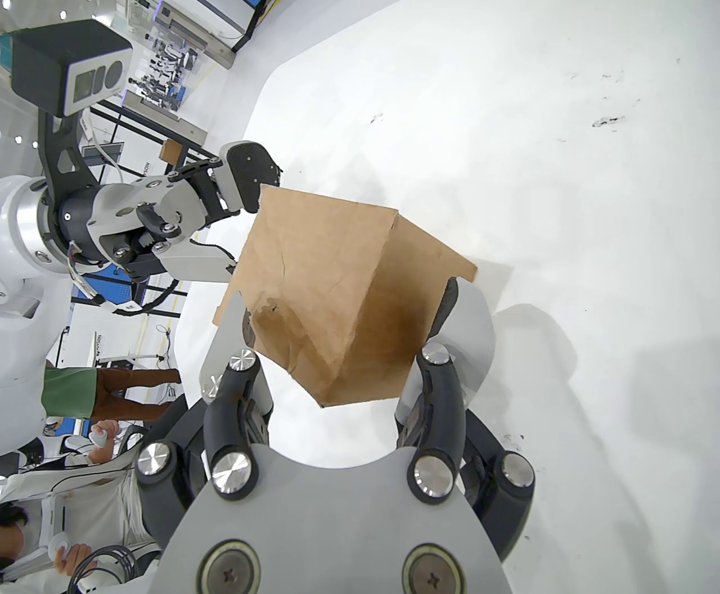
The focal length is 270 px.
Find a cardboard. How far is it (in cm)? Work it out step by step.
Position in the image: (341, 285)
Edges: (283, 367), (384, 207)
Apparent size = sqrt((384 - 283)**2 + (367 - 207)**2) = 189 px
Actual size ~ 7.4 cm
Distance = focal length * actual size / apparent size = 270 * 7.4 / 189 = 10.6 cm
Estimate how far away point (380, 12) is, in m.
0.27
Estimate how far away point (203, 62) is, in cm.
349.8
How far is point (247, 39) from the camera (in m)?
2.93
